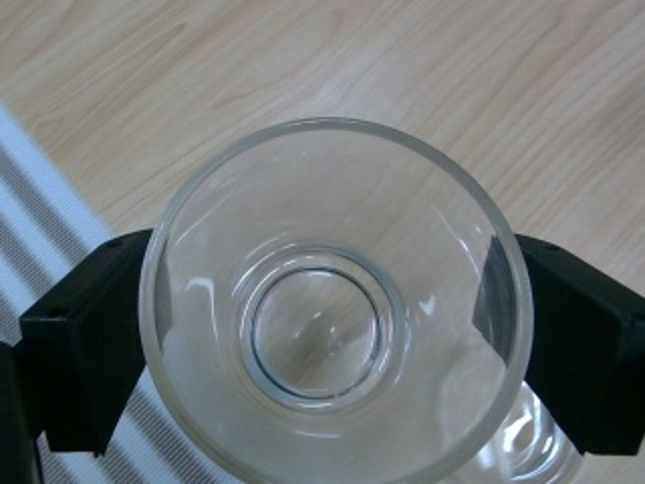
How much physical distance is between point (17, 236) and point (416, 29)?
0.251 metres

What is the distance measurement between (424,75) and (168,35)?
0.153 m

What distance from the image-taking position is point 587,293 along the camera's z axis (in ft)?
0.254

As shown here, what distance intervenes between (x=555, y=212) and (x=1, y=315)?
28.3 cm

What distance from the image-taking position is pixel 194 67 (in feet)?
0.812

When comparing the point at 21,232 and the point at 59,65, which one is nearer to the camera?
the point at 21,232

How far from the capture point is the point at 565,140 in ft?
0.808

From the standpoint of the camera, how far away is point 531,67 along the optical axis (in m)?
0.259

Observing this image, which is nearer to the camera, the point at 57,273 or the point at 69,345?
the point at 69,345

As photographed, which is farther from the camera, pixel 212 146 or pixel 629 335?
pixel 212 146

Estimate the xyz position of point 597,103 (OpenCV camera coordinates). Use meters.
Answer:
(0.151, -0.076, 0.254)

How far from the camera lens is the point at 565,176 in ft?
0.787

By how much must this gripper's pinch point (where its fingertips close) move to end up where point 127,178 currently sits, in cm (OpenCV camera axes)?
(-10.5, -4.1, 11.2)

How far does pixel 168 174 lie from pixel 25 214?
78mm

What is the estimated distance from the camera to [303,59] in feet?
0.829

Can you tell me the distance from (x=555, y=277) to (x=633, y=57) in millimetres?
250

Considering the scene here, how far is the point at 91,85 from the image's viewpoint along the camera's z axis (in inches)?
9.47

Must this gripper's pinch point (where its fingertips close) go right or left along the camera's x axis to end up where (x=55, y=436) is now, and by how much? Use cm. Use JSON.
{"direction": "left", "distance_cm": 4.5}

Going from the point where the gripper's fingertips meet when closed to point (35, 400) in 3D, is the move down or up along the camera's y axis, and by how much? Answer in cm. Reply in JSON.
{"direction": "down", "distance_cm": 1.8}

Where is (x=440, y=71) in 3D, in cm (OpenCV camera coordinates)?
(6.6, -9.7, 25.5)

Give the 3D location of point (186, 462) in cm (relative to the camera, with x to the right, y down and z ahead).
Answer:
(-6.1, 9.8, 18.8)

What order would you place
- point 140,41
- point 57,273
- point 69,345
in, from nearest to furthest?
point 69,345, point 57,273, point 140,41

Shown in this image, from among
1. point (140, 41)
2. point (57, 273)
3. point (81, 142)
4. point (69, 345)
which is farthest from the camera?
point (140, 41)

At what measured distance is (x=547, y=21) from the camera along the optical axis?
269 mm

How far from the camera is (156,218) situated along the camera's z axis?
22.0 cm

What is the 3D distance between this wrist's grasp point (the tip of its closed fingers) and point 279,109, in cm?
15.4

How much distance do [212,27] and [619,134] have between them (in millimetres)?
236
